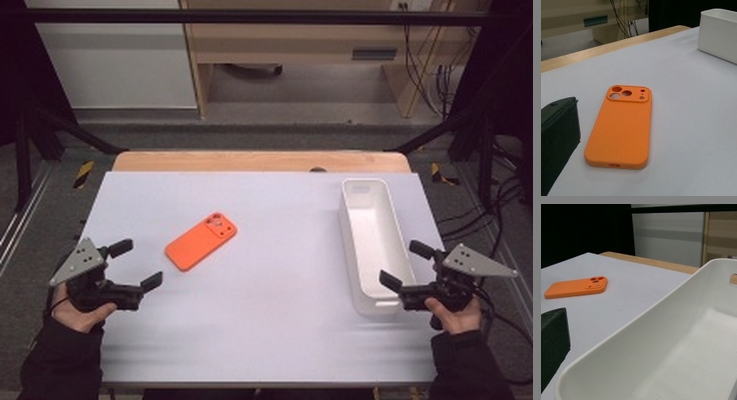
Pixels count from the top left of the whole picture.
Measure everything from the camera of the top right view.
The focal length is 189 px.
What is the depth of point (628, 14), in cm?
165.7
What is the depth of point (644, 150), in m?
0.224
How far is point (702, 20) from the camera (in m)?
0.458
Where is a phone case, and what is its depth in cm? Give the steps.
Position in the image: (622, 127)
Edges: (594, 125), (650, 128)
Apparent size = √((650 − 594)² + (128 − 125)²) = 56 px
Physical size ≈ 7.5 cm
Distance = focal length × physical size / apparent size = 189 × 7.5 / 56 = 25.3 cm
